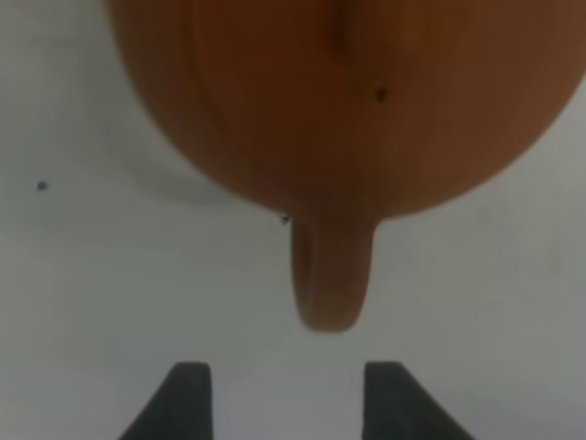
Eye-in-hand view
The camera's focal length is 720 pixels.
Prompt: Given 0.3m, is pixel (402, 285) nearer the camera than that? Answer in JSON.
Response: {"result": true}

Prompt: Could you check if pixel (114, 377) is closer to the camera than 0.5m? Answer in JSON.
Response: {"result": true}

Prompt: What distance is pixel (400, 285) from the camera at, in m? Answer in JSON.
Response: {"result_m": 0.225}

Prompt: i need the depth for pixel (94, 77)
In m, please. Answer in JSON.
Response: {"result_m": 0.186}

